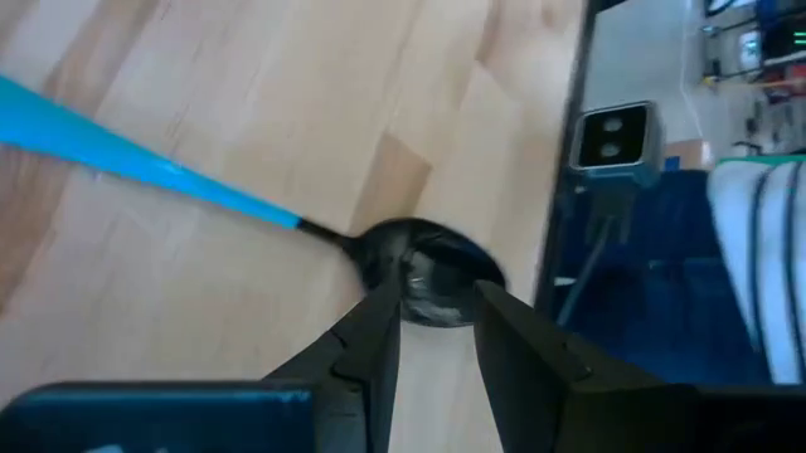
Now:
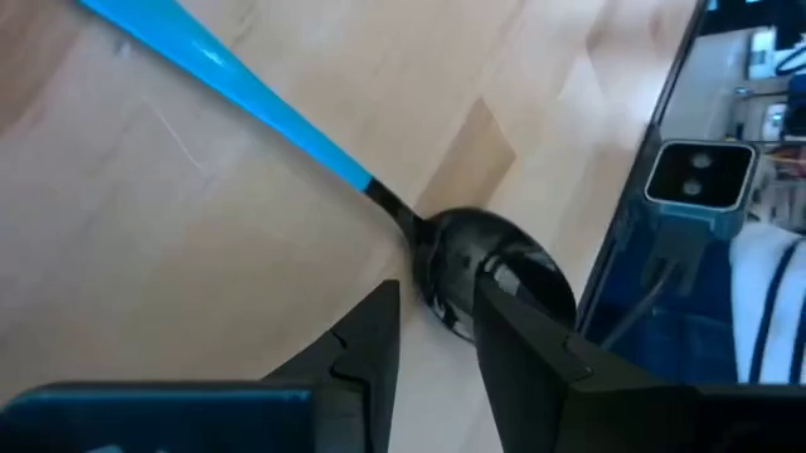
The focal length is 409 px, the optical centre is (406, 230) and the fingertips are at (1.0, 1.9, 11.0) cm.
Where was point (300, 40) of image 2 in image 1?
[225, 131]
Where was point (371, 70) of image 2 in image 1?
[284, 137]
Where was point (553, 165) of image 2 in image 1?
[473, 164]
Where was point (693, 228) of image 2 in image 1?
[620, 184]
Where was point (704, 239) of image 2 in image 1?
[632, 191]
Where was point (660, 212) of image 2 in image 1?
[591, 177]
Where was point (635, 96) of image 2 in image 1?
[545, 81]
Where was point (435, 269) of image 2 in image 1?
[371, 274]
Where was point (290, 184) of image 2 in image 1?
[240, 236]
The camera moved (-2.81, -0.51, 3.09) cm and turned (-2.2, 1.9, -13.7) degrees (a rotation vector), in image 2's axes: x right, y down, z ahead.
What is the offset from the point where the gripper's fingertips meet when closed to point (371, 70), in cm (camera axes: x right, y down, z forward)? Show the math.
Same point in image 1: (284, 137)
Lens distortion: small
With the camera's turn undone = (284, 137) rotated by (2.2, -1.9, 13.7) degrees = (296, 91)
Shift in x = 296 - 371 = -75 px
Pixels from centre = 296 - 406 = -110 px
Depth = (focal length · move right - pixels from centre · move ahead) / shift = (409 · (-2.81) - (-110) · 3.09) / (-75) = (-1149.29 - (-339.9)) / (-75) = -809.39 / (-75) = 10.8 cm
Right of the camera = (x - centre x) · depth / focal length = (371 - 406) · 10.8 / 409 = -0.9 cm
Down from the camera = (y - centre y) · depth / focal length = (70 - 230) · 10.8 / 409 = -4.2 cm
Offset = (right, down, depth) - fingertips = (-0.9, -4.2, 10.8) - (1.0, 1.9, 11.0) = (-1.9, -6.1, -0.2) cm
If I closed now, would that point be between the fingertips? no
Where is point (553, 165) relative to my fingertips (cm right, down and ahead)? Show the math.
Same point in image 1: (473, 164)
Lens distortion: small
With the camera's turn undone = (473, 164) rotated by (2.2, -1.9, 13.7) degrees = (475, 165)
Shift in x = 475 - 553 = -78 px
Pixels from centre = 475 - 406 = 69 px
Depth = (focal length · move right - pixels from centre · move ahead) / shift = (409 · (-2.81) - 69 · 3.09) / (-78) = (-1149.29 - 213.21) / (-78) = -1362.5 / (-78) = 17.5 cm
Right of the camera = (x - centre x) · depth / focal length = (553 - 406) · 17.5 / 409 = 6.3 cm
Down from the camera = (y - centre y) · depth / focal length = (165 - 230) · 17.5 / 409 = -2.8 cm
Offset = (right, down, depth) - fingertips = (6.3, -2.8, 17.5) - (1.0, 1.9, 11.0) = (5.3, -4.7, 6.5) cm
If I closed now, would that point be between the fingertips? no
